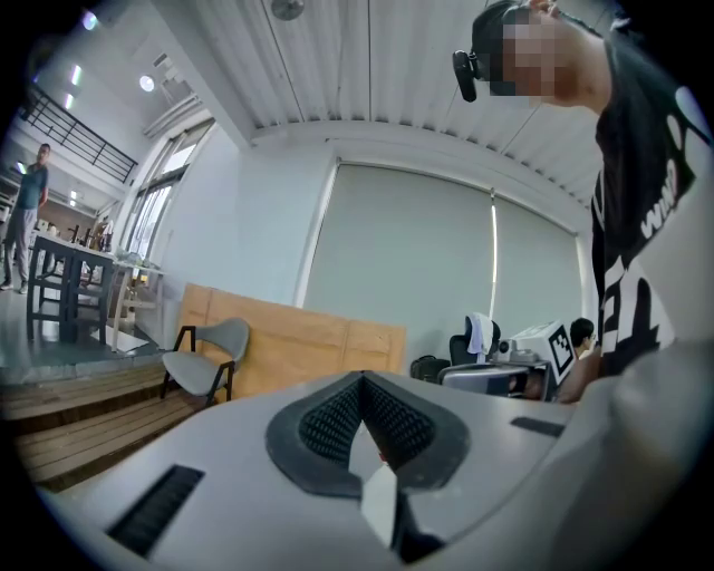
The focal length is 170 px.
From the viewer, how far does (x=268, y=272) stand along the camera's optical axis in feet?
4.062

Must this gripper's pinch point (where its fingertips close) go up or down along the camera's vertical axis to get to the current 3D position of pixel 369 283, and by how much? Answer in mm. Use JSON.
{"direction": "up", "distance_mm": 72}

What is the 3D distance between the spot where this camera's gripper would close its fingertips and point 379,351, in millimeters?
1076

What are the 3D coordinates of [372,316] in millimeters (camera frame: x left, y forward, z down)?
(-102, 1360, 248)

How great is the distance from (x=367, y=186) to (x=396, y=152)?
475mm

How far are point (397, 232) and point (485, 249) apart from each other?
2.999ft

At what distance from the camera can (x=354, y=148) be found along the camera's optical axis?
1436 mm

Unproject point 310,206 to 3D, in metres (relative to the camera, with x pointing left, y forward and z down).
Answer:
(0.411, 1.307, -0.669)

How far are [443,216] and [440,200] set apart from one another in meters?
0.192

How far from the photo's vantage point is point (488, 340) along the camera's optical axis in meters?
0.970

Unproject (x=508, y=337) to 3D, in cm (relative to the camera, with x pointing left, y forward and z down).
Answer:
(-146.7, 130.3, 50.8)

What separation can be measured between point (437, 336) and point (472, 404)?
1468mm

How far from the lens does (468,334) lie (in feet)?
3.385

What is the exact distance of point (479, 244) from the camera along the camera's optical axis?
4.666 ft

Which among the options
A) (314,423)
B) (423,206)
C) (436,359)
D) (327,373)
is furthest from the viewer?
(423,206)

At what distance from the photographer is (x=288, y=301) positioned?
1.201 meters

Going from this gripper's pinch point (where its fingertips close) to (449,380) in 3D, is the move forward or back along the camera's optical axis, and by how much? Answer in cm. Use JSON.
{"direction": "forward", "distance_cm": 5.4}

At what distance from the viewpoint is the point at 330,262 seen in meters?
1.419

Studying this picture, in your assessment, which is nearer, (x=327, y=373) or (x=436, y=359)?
(x=327, y=373)

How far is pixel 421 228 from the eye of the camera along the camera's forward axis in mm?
1448

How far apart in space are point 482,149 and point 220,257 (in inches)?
111.13

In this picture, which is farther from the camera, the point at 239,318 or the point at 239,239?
the point at 239,239

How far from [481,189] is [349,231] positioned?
5.074ft

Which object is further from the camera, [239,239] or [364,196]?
[364,196]

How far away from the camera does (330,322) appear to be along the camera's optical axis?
113.4 cm

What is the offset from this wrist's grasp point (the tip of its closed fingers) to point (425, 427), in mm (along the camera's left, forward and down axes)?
(-23, -47, 14)

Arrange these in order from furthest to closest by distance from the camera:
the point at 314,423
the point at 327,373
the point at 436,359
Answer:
1. the point at 436,359
2. the point at 327,373
3. the point at 314,423
